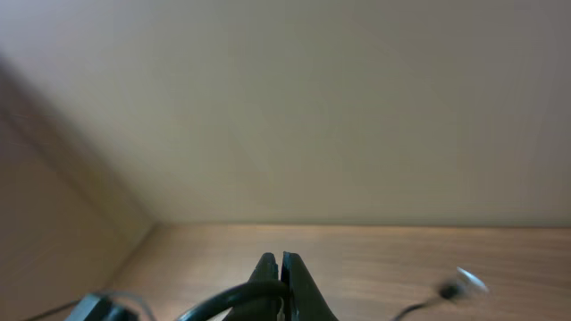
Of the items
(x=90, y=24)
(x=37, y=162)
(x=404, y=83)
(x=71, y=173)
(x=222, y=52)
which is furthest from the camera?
(x=71, y=173)

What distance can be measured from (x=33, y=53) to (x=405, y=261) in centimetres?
98.1

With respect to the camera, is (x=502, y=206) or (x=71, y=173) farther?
(x=71, y=173)

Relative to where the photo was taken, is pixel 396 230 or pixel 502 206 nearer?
pixel 502 206

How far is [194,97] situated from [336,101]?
30.8 cm

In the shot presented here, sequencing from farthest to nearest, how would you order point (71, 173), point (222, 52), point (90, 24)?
point (71, 173) > point (90, 24) > point (222, 52)

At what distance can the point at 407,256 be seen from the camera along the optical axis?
0.593 metres

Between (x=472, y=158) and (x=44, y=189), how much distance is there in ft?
3.483

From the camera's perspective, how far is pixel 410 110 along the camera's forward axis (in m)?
0.487

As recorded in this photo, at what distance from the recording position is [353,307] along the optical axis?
55.3 centimetres

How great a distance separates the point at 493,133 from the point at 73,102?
0.965m

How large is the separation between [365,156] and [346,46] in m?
0.222

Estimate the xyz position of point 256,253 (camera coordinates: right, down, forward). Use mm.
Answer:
(-75, 244, 760)

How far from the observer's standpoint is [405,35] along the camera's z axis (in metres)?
0.418

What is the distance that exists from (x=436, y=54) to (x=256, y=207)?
0.569 meters

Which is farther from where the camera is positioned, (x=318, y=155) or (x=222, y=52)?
(x=318, y=155)

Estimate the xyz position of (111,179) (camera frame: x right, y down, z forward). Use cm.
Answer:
(-58.9, 6.4, 96.6)

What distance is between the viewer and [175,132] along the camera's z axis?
0.718 metres

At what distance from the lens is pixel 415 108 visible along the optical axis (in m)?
0.484

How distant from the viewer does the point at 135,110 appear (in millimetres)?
712

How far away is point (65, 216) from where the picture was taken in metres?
0.845

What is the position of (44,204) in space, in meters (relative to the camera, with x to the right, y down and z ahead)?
(-0.684, 0.124, 0.805)

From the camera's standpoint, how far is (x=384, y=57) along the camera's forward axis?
17.60 inches
